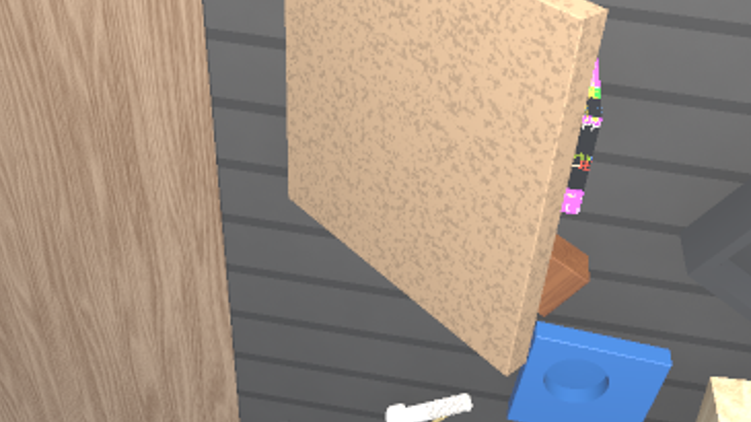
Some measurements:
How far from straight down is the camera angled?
39 degrees
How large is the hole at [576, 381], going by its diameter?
1.6 inches
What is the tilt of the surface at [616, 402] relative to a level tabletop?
1 degree
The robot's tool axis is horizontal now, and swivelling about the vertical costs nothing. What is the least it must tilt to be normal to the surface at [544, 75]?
52 degrees
